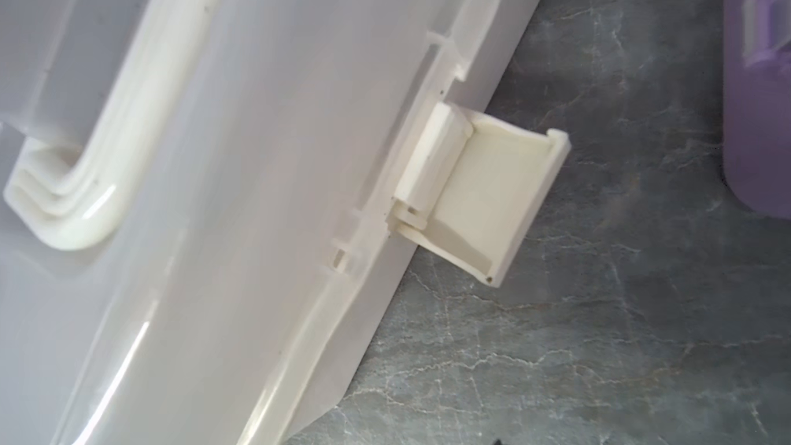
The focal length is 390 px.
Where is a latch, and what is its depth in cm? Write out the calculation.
Pixel: (483, 168)
Endpoints: (414, 150), (536, 213)
Size in the image = sqrt((536 - 414)^2 + (213 - 150)^2) = 137 px
Actual size: about 4.1 cm
Distance = focal length * actual size / size in the image = 390 * 4.1 / 137 = 11.7 cm
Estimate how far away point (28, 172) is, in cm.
9.0
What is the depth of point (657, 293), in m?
0.157
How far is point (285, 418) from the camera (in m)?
0.129
